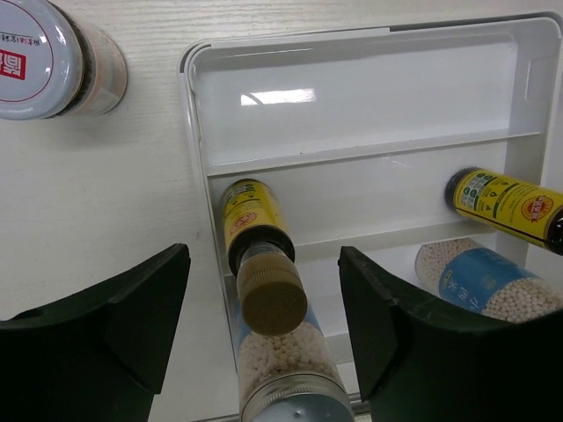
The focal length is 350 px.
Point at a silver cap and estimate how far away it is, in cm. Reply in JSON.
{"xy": [297, 396], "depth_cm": 16.5}
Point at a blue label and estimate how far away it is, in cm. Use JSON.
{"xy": [478, 272], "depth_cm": 25.7}
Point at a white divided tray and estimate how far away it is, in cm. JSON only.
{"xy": [356, 122], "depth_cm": 27.8}
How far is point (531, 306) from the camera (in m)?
0.212
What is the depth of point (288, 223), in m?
0.296
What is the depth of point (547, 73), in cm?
25.6
